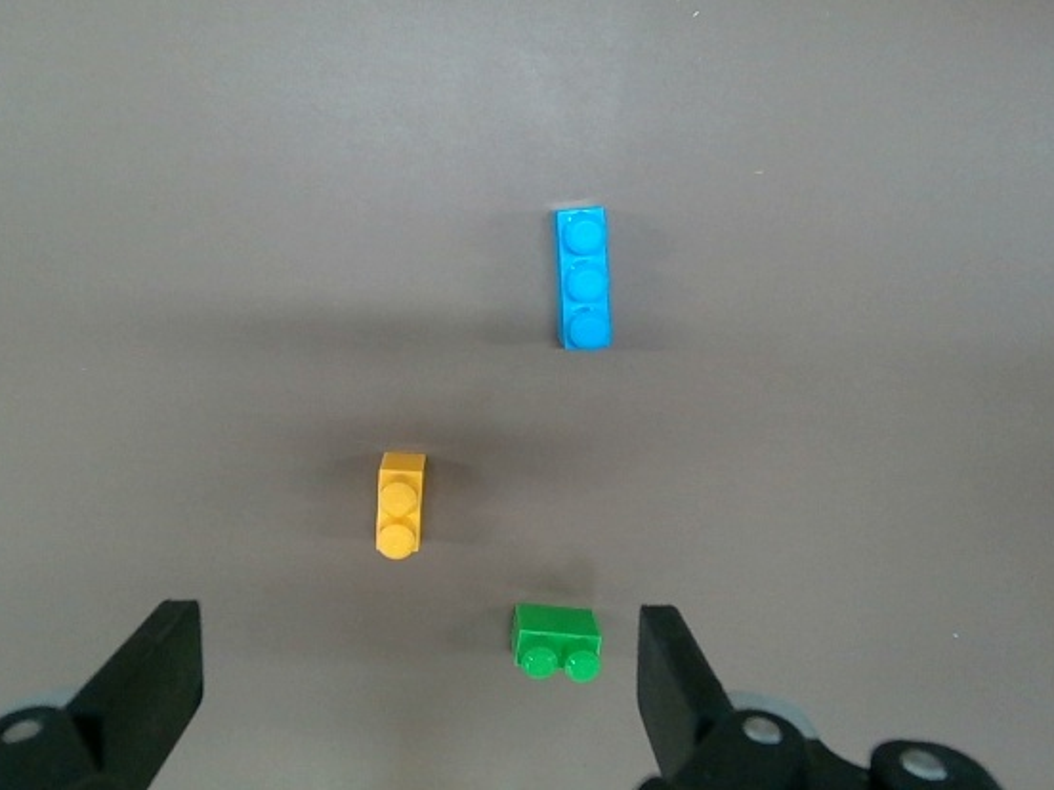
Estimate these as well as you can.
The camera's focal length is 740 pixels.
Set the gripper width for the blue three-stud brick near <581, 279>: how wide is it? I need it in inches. Somewhere near 1.4 inches.
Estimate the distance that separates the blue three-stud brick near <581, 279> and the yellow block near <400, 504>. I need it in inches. They're about 7.8 inches apart.
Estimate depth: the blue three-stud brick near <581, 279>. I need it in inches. It's 18.9 inches away.
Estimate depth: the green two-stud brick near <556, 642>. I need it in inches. It's 21.6 inches away.
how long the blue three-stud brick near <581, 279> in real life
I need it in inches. Roughly 3.7 inches.
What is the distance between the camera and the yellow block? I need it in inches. Looks like 20.1 inches.
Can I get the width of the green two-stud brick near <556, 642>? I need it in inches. Close to 2.6 inches.
